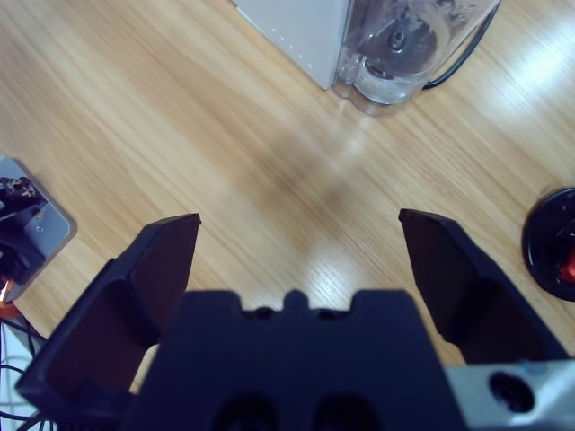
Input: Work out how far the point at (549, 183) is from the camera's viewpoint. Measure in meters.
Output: About 0.259m
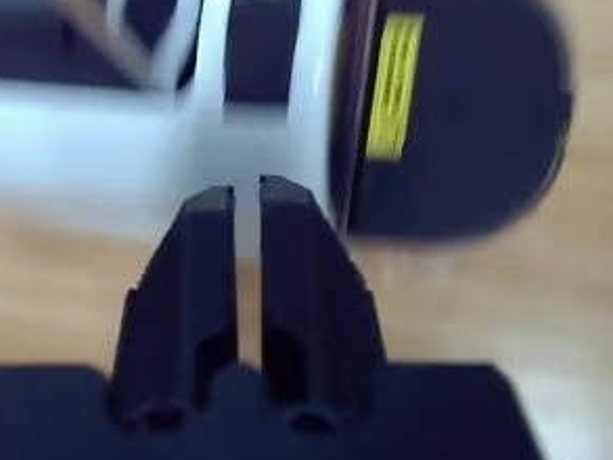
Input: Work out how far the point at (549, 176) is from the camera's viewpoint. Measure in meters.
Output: About 0.215m
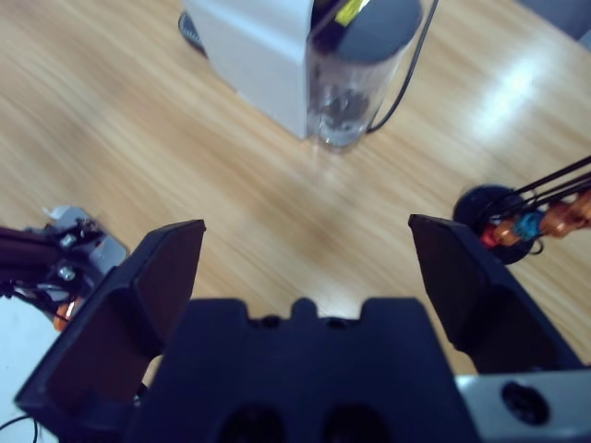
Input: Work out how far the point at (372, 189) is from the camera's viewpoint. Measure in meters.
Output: About 0.387m
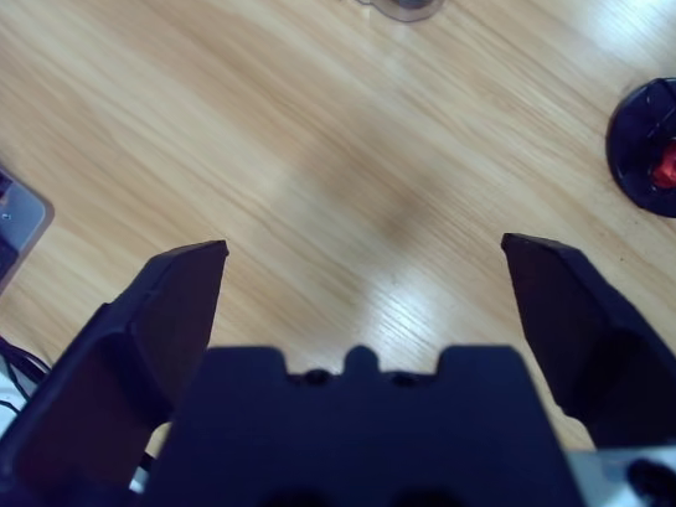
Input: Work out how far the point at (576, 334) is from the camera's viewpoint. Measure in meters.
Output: About 0.079m
